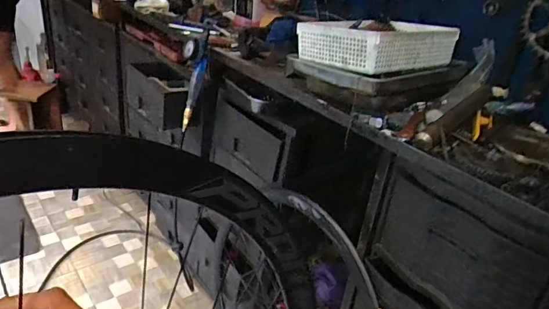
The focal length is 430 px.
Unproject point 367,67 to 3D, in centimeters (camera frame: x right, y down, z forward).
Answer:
(19.0, -17.7, 87.1)

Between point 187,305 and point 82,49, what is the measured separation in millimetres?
1449

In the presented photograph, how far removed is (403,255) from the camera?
0.864 meters

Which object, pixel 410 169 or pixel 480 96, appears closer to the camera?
pixel 410 169

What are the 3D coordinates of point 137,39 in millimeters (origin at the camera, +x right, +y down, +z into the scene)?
(-539, -452, 1678)

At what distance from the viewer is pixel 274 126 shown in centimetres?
112.8

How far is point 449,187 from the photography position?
73.9 centimetres

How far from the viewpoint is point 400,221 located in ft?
2.810

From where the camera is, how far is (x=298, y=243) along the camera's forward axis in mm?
1267

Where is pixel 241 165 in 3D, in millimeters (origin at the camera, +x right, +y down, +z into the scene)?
(-98, 32, 1275)

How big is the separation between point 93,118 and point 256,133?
4.944 ft

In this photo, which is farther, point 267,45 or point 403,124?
point 267,45

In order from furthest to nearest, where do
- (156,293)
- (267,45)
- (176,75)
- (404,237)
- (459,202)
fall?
(156,293), (176,75), (267,45), (404,237), (459,202)

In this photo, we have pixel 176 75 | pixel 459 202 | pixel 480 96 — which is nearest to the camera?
pixel 459 202

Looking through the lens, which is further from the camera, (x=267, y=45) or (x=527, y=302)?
(x=267, y=45)

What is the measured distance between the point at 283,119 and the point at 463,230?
521 millimetres

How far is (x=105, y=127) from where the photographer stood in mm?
2207

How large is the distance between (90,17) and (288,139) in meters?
1.452

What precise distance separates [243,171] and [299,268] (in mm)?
337

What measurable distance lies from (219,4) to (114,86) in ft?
2.145

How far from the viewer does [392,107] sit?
98.9cm

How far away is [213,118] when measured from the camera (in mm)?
1344

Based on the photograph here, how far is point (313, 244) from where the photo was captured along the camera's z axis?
1231 millimetres
